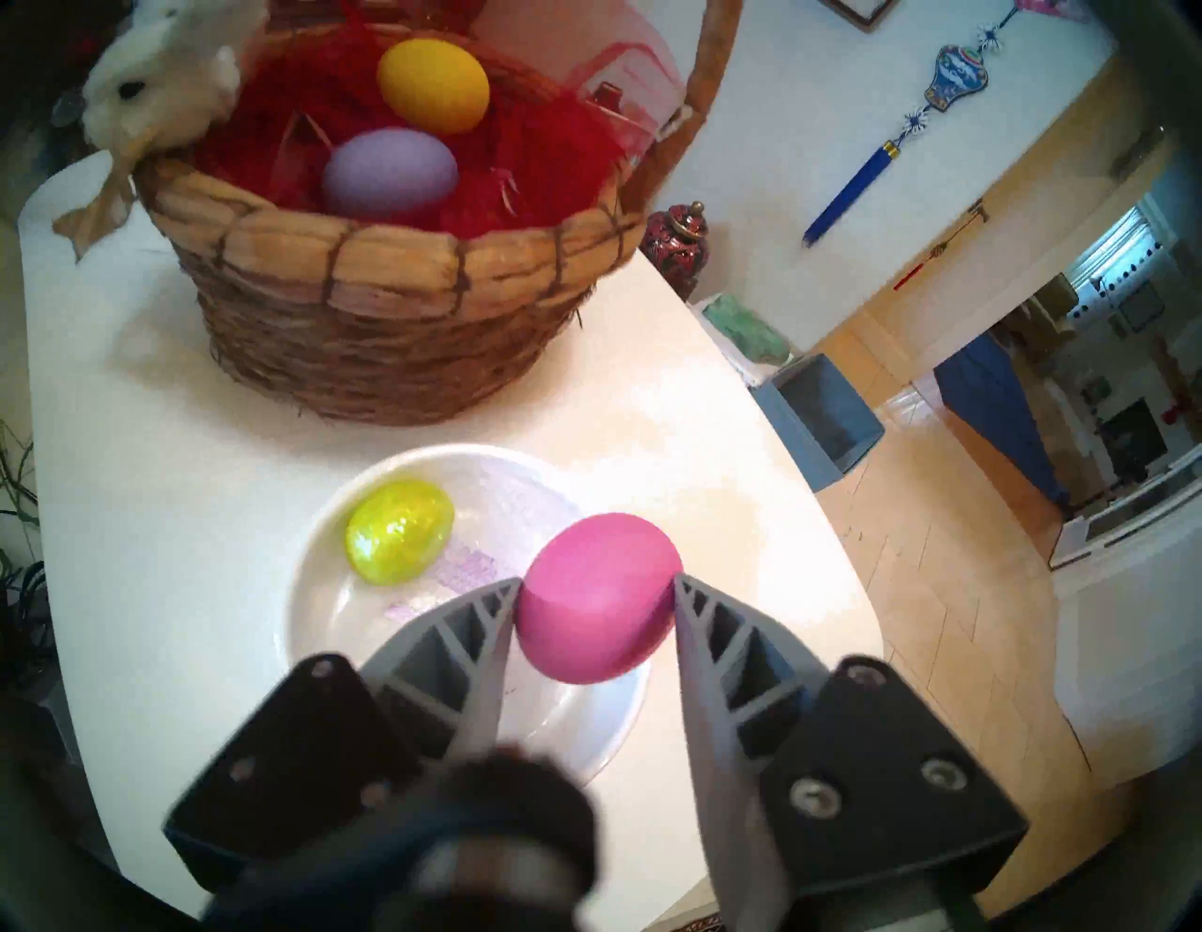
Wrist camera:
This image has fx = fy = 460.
If I drew a straight line from the green egg seen at <401, 530> to the yellow egg seen at <433, 85>, how long would it be? [centimeters] Reply in plain English. -> Somewhere around 18.5 cm.
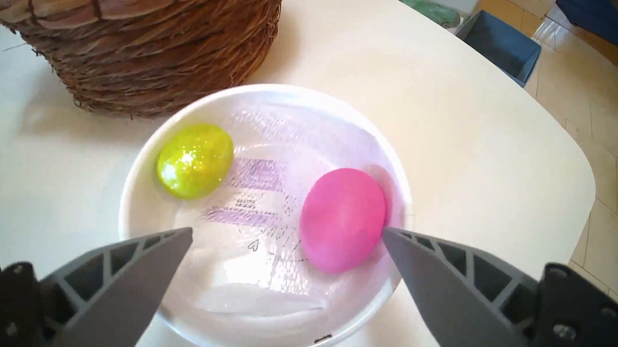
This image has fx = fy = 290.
If I drew a straight line from the pink easter egg seen at <343, 218> to the glittery yellow-green egg seen at <196, 161>, how long would it be? [centimeters] Reply in plain English. -> Somewhere around 7.6 cm.
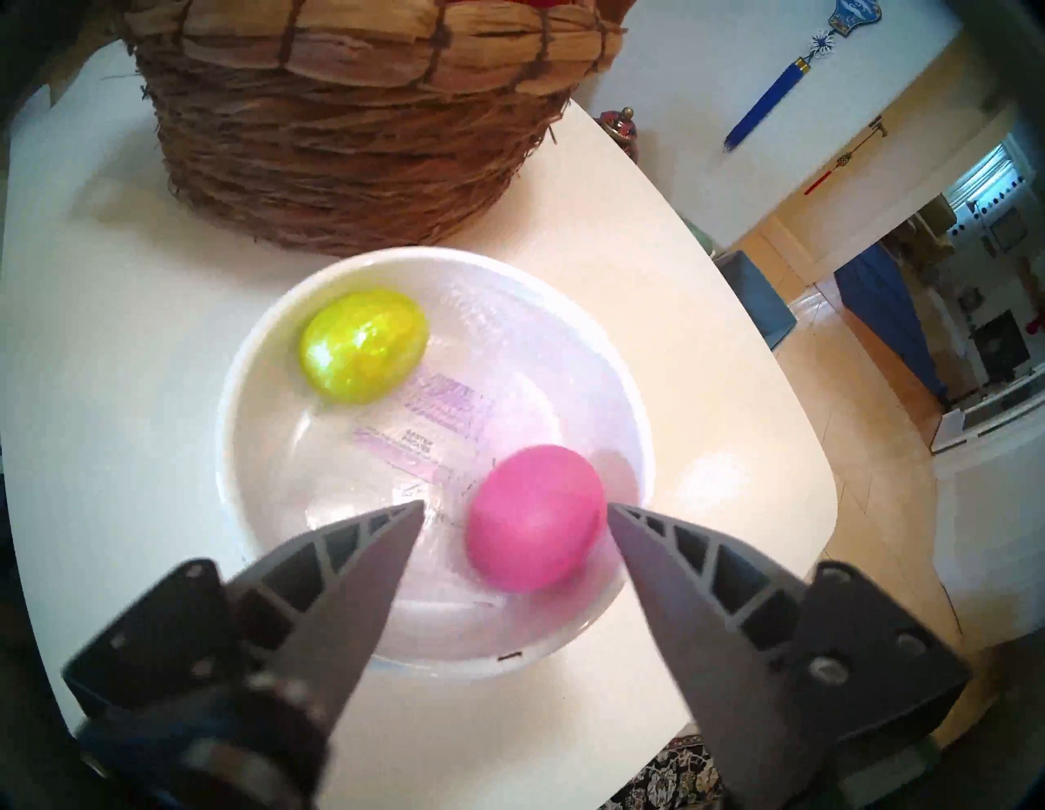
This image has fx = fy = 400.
If I drew a straight line from the pink easter egg seen at <534, 518> to the shiny green-yellow egg seen at <364, 345>, how long would it be? [centimeters] Reply in plain English. -> Somewhere around 7.3 cm.
